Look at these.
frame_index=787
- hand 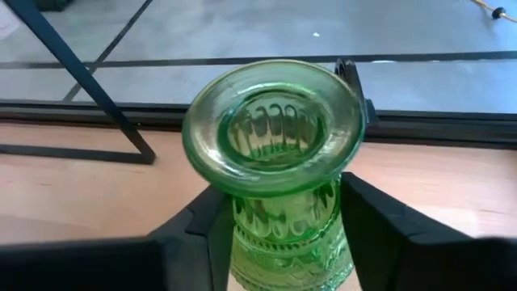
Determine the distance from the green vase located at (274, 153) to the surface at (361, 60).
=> Best guess: 164.9 centimetres.
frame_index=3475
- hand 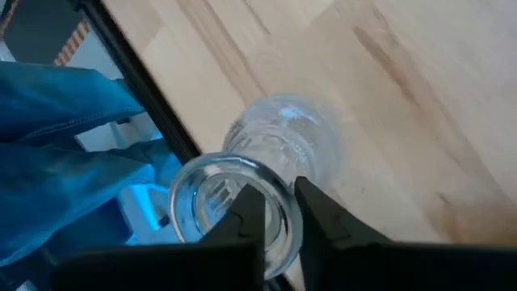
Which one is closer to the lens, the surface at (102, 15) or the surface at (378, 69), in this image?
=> I'd say the surface at (378, 69).
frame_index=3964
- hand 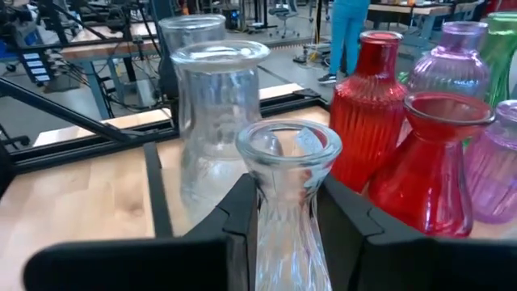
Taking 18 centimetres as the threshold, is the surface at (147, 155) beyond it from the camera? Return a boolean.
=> True
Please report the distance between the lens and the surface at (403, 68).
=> About 333.1 centimetres from the camera.
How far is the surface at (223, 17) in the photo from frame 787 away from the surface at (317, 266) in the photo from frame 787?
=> About 224.1 centimetres apart.
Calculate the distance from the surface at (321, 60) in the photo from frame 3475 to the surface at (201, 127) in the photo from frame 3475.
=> That's roughly 13.0 centimetres.
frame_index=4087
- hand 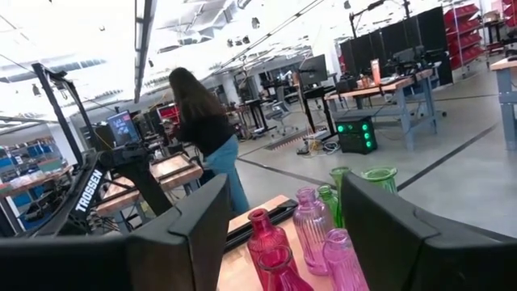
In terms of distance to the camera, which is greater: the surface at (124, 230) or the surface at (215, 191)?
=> It would be the surface at (124, 230).
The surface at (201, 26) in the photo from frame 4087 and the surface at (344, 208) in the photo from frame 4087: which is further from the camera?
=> The surface at (201, 26) in the photo from frame 4087 is more distant.
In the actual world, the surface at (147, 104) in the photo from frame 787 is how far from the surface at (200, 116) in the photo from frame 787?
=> Somewhere around 19.4 centimetres.
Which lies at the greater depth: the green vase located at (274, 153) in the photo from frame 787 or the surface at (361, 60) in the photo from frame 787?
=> The surface at (361, 60) in the photo from frame 787.
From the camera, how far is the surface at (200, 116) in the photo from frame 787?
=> Estimated at 8.5 centimetres.
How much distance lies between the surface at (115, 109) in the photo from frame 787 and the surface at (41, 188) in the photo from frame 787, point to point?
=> That's roughly 11.0 centimetres.
